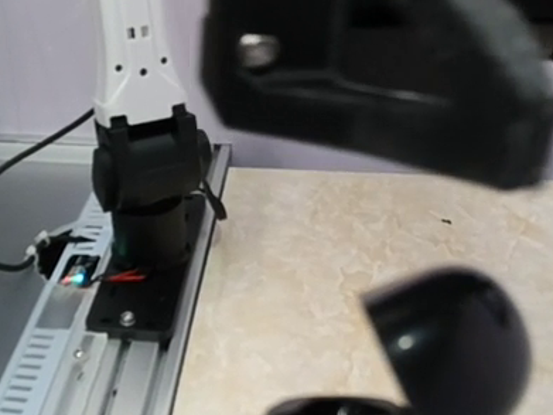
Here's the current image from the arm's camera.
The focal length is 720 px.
**The spot at column 488, row 143 to the spot at column 137, row 189, how far (centimetres)? Number only.**
47.0

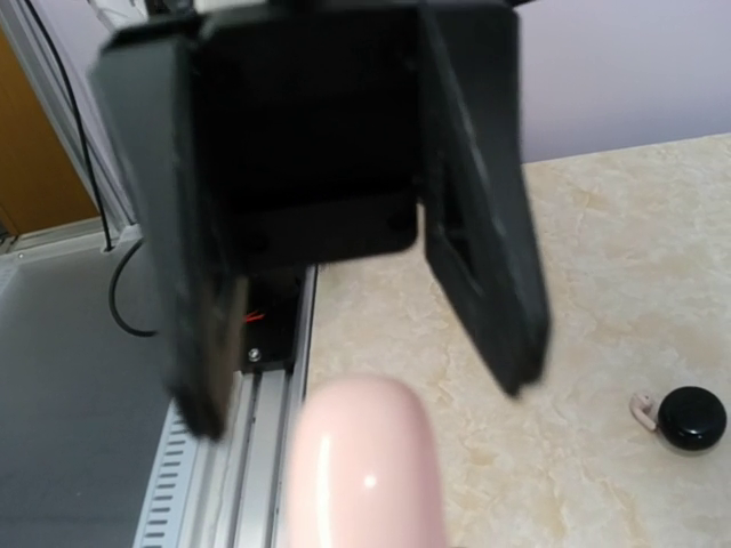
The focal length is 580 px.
**The spot at column 258, row 135 to the case at column 692, row 417, how far (centimetres)? Number only.**
37.6

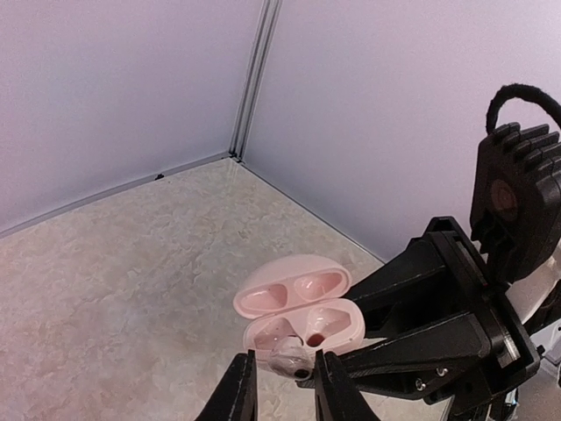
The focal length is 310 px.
**The charging case at column 302, row 318 to the spot at column 175, row 167, how far (centimetres)? Number only.**
68.1

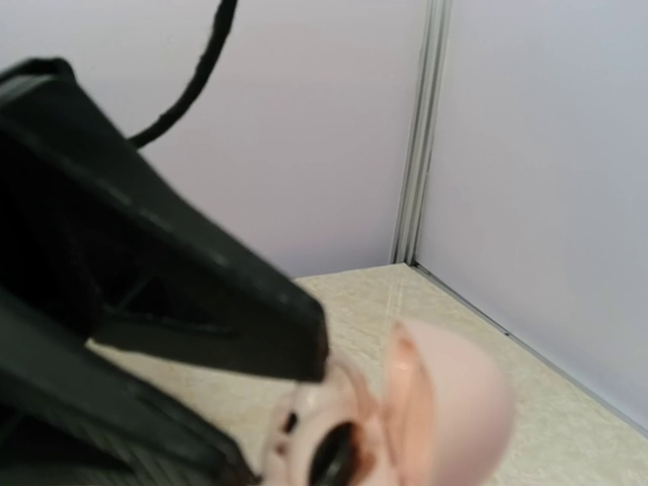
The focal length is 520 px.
**The spot at column 391, row 315 to the spot at column 293, row 195, how far (centimetres)? Number only.**
25.2

